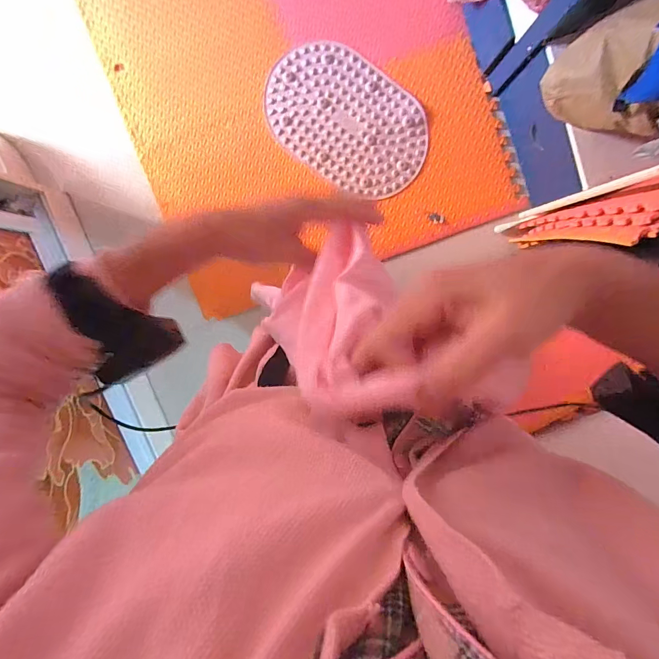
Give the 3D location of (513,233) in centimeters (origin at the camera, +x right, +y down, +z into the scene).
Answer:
(64.3, -33.7, 133.3)

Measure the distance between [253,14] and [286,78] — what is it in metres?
0.218

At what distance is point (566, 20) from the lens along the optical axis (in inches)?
37.56

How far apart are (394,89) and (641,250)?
0.893 metres

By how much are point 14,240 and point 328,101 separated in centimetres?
102.3

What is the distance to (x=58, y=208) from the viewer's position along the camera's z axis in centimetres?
124.5

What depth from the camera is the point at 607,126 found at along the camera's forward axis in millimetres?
975

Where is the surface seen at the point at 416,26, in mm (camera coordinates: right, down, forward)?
(286, -1000, 1263)

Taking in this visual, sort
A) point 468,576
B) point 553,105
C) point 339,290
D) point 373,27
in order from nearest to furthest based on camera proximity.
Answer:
1. point 468,576
2. point 339,290
3. point 553,105
4. point 373,27

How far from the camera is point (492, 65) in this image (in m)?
1.235

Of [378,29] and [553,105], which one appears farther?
[378,29]

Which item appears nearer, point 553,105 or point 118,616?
point 118,616

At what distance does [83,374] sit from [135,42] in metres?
1.420

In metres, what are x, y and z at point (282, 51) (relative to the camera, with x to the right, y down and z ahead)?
(-0.154, -0.915, 1.257)

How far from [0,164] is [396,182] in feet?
4.045

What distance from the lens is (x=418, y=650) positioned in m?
0.126

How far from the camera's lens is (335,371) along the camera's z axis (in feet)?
0.739

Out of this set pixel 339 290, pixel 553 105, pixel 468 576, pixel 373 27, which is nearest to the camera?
pixel 468 576

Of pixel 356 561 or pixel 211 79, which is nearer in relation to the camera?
pixel 356 561

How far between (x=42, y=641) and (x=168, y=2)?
164.9cm

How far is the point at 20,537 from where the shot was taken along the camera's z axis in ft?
0.654

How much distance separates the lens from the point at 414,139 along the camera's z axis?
1.302 metres

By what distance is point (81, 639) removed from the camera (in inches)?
5.48
